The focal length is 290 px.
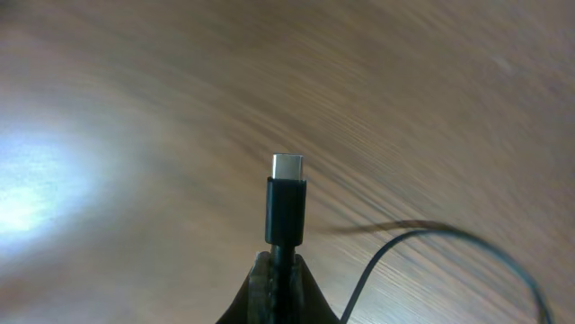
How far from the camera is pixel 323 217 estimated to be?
242mm

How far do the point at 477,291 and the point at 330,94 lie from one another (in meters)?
0.198

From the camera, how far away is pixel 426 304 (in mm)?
234

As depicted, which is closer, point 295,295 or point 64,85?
point 295,295

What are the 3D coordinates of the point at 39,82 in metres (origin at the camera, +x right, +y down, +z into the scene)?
(-0.227, -0.073, 0.267)

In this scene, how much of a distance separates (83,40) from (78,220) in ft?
0.537

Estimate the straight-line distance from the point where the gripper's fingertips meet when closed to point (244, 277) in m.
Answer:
0.169

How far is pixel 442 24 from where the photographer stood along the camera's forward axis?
23.6 centimetres

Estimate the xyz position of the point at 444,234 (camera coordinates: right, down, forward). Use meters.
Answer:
(0.129, 0.059, 0.234)

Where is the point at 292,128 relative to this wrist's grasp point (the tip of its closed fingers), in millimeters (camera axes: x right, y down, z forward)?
(7, -62, 150)

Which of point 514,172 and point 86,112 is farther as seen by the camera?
point 86,112

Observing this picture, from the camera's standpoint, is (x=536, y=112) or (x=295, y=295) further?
(x=536, y=112)

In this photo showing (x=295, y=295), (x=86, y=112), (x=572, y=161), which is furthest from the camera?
(x=86, y=112)

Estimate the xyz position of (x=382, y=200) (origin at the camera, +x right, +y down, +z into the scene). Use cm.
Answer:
(8.0, 3.2, 23.8)

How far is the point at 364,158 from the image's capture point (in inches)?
9.44

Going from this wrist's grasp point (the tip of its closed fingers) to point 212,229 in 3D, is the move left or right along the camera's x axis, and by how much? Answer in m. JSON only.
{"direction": "left", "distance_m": 0.062}

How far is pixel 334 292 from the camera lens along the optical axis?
24.1 cm

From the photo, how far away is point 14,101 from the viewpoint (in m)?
0.269

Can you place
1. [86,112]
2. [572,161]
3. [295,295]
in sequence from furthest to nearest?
[86,112] → [572,161] → [295,295]

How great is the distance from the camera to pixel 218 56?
25.2 cm

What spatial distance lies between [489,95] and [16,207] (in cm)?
42.5

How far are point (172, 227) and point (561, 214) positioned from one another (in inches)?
12.42

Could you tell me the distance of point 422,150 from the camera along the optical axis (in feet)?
0.774

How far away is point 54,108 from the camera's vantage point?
0.265 m

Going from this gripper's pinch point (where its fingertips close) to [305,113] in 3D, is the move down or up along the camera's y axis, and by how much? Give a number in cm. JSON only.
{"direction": "up", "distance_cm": 7.4}

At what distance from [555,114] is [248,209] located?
0.843ft

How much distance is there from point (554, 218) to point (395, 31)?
19.4 centimetres
